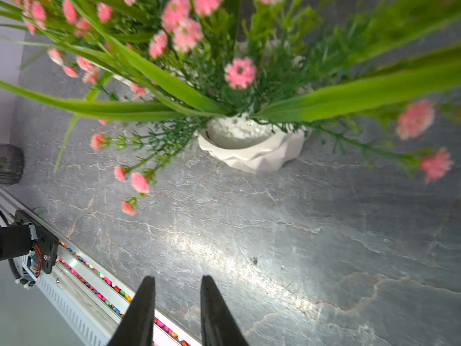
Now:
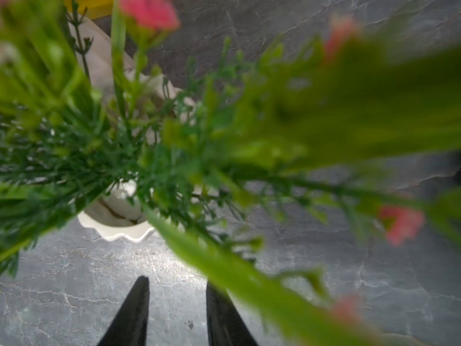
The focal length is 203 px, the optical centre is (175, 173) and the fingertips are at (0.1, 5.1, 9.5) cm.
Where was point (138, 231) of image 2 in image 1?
[249, 152]
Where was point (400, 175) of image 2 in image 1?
out of view
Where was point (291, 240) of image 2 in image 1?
[365, 200]
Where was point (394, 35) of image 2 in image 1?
out of view
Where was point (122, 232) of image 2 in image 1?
[234, 153]
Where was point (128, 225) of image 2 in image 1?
[239, 148]
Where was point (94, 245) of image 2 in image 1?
[177, 189]
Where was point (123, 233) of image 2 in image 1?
[234, 154]
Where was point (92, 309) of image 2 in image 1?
[169, 238]
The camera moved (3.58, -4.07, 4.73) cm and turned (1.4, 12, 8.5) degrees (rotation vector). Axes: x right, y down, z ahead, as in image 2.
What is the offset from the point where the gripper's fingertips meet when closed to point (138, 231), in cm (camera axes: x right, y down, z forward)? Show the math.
In image 1: (249, 152)
Lens distortion: small
Corrected for the turn = (249, 152) rotated by (-1.4, -12, -8.5) degrees = (200, 151)
Parallax in y = 151 − 231 = -80 px
Pixels from centre = 151 − 173 = -22 px
Depth = (focal length × move down − pixels from centre × move ahead) / parallax = (203 × (-4.07) − (-22) × 4.73) / (-80) = (-826.21 − (-104.06)) / (-80) = -722.15 / (-80) = 9.0 cm
Right of the camera ≈ -1.7 cm
Down from the camera ≈ 2.4 cm
From the fingertips = (right, down, depth) − fingertips = (-1.7, 2.4, 9.0) − (0.1, 5.1, 9.5) = (-1.8, -2.7, -0.5) cm
If I closed now, would that point be between the fingertips? no
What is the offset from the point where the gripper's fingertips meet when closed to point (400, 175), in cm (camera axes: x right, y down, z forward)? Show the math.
In image 1: out of view, so can't triangulate
Depth by eye ≈ 12.4 cm
Right of the camera = (x − centre x) × depth / focal length = (400 − 175) × 12.4 / 203 = 13.7 cm
Down from the camera = (y − centre y) × depth / focal length = (175 − 173) × 12.4 / 203 = 0.1 cm
From the fingertips = (right, down, depth) − fingertips = (13.7, 0.1, 12.4) − (0.1, 5.1, 9.5) = (13.6, -5.0, 2.9) cm
If I closed now, would that point be between the fingertips? no
